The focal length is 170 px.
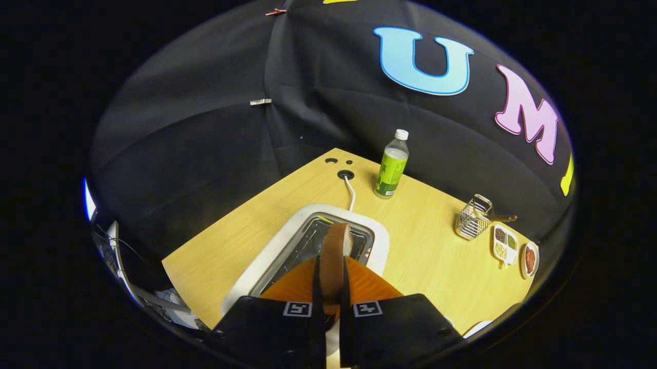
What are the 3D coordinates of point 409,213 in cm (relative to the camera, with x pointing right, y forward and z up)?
(20.7, 41.9, -7.0)

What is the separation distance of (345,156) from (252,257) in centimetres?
52.5

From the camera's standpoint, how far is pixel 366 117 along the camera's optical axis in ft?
1.799

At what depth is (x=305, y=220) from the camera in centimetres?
18.3

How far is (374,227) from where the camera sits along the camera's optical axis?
0.177 metres

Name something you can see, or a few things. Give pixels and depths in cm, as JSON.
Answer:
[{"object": "bench", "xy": [430, 255], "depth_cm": 31.3}, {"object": "toaster", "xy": [308, 241], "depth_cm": 17.6}]

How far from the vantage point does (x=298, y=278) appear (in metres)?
0.102

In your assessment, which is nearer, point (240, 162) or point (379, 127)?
point (379, 127)

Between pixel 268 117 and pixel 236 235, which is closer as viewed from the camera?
pixel 236 235

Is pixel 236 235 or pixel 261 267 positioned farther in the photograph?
pixel 236 235

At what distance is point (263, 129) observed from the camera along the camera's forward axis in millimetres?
710

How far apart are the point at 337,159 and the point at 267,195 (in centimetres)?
30.6

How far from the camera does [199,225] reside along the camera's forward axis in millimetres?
603

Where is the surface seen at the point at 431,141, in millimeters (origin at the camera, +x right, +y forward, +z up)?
(325, 466, 190)

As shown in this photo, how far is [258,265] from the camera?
0.135 metres

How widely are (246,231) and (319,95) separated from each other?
63.0cm

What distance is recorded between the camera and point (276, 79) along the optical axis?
0.569 meters

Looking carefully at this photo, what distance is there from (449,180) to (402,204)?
242mm
